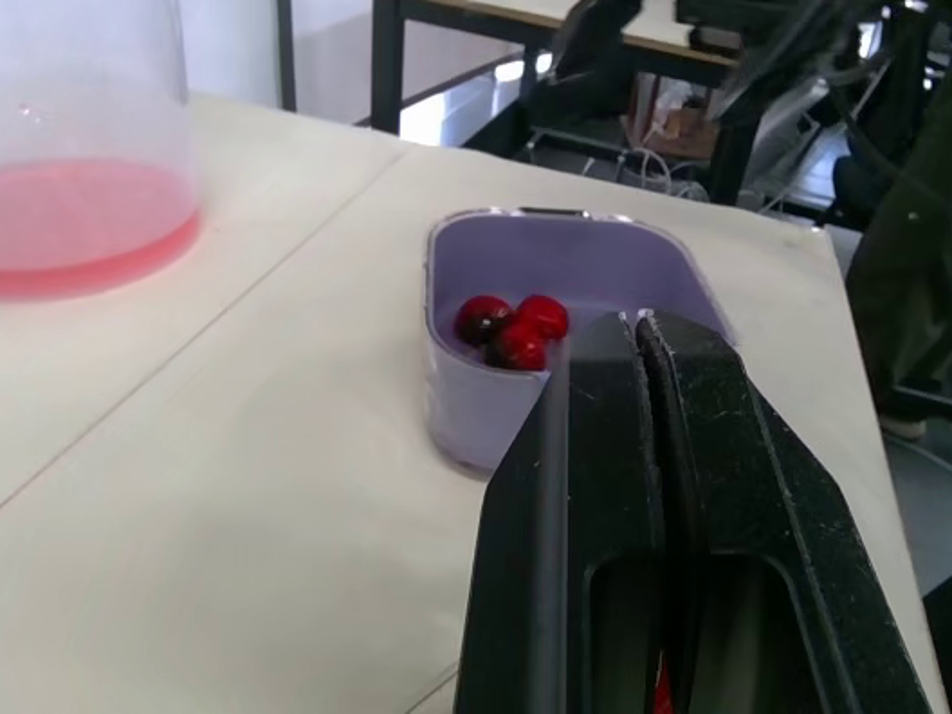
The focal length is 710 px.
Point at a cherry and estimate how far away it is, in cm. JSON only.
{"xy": [484, 316], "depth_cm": 38.1}
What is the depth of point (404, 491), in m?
0.319
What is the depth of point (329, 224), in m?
0.523
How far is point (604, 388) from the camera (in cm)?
7.2
